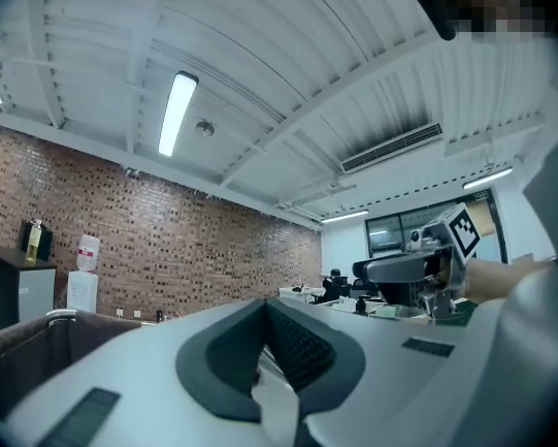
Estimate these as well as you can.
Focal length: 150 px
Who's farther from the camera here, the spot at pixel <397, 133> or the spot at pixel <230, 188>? spot at pixel <230, 188>
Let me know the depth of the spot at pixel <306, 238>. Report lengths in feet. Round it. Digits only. 21
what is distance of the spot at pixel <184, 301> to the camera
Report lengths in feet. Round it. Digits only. 10
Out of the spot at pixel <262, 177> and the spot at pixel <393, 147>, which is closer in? spot at pixel <393, 147>
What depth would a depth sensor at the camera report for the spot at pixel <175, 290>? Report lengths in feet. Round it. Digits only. 10
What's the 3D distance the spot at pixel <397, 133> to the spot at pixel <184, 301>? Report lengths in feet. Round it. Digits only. 19
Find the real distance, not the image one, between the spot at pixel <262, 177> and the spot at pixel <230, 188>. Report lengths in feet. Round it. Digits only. 3
